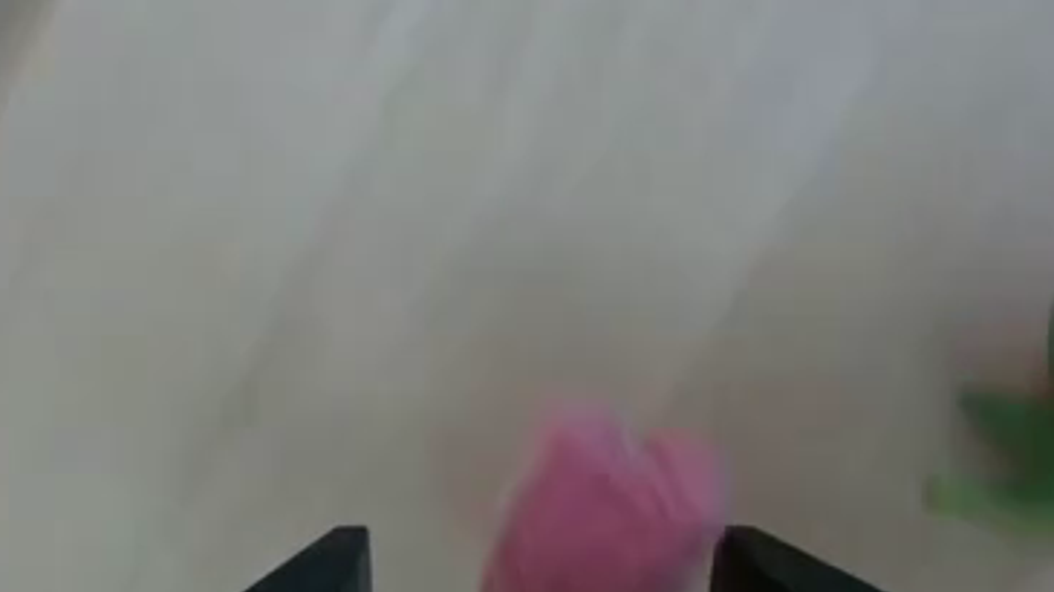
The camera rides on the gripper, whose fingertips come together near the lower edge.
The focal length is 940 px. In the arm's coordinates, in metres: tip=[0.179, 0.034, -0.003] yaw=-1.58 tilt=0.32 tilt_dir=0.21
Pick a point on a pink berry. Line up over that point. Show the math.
Pink berry: pixel (599, 535)
Spot straight below the gripper: (518, 565)
Gap right in the picture ≈ 0.009 m
Gap up in the picture ≈ 0.004 m
Picture right, in the arm's axes = (cos(yaw), sin(yaw)) = (cos(-1.58), sin(-1.58)) = (-0.009, -1.000)
Picture up, in the arm's axes = (-sin(yaw), cos(yaw)) = (1.000, -0.009)
Move = gap right * picture right + gap up * picture up = 0.009 * (-0.009, -1.000) + 0.004 * (1.000, -0.009) = (0.004, -0.009) m
New position = tip + move = (0.179, 0.034) + (0.004, -0.009) = (0.183, 0.025) m
Length of the move = sqrt(0.004^2 + (-0.009)^2) = 0.010 m
Lined up to begin with (within 0.02 m)? 0.010 < 0.02, so yes
